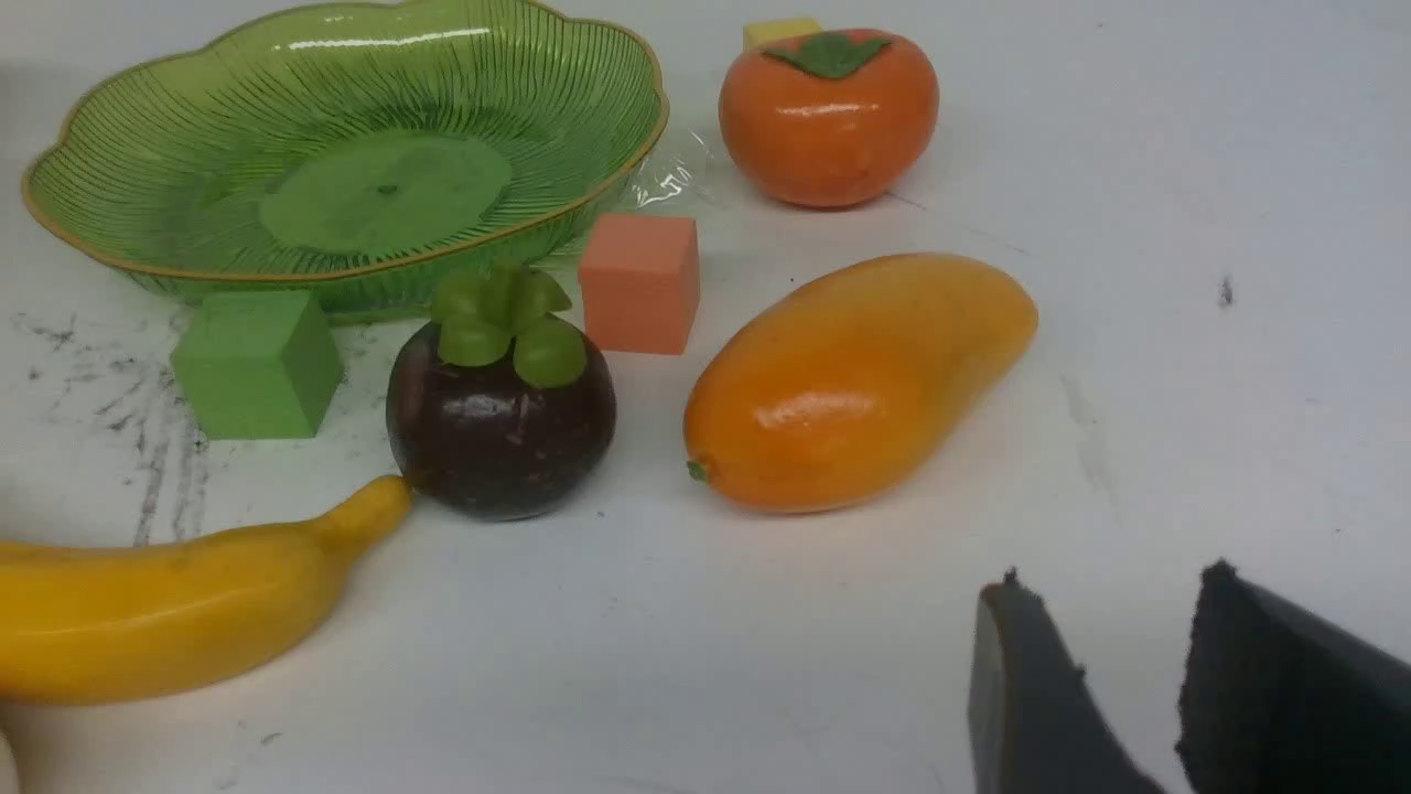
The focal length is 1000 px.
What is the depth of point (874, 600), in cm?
28.9
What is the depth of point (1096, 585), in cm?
29.3
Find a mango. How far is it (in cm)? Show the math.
Location: (854, 379)
Endpoints: (773, 304), (935, 451)
Size in pixels = √((935 - 773)² + (451 - 304)²) = 219 px
Actual size ≈ 6.5 cm
Distance = focal length × actual size / size in pixels = 1000 × 6.5 / 219 = 29.7 cm
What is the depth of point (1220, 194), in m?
0.453
